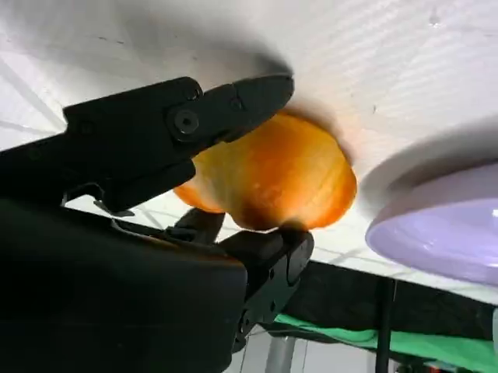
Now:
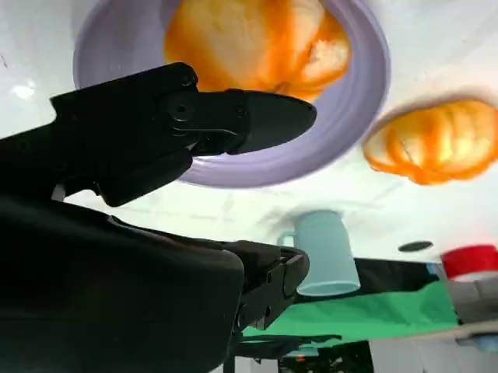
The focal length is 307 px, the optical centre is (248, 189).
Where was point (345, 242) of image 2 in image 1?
out of view
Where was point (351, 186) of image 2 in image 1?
out of view
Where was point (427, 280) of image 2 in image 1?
out of view
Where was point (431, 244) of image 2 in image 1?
out of view
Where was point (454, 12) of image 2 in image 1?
out of view
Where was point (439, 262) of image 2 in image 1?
out of view
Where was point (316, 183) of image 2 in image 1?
out of view
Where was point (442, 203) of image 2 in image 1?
out of view
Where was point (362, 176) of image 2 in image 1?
out of view
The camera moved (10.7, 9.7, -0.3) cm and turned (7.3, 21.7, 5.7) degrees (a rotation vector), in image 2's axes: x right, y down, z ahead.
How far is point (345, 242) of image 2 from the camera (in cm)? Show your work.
In image 1: out of view, so can't triangulate
Estimated depth ≈ 37.9 cm
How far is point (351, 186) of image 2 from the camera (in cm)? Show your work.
In image 1: out of view, so can't triangulate
Estimated depth ≈ 34.3 cm
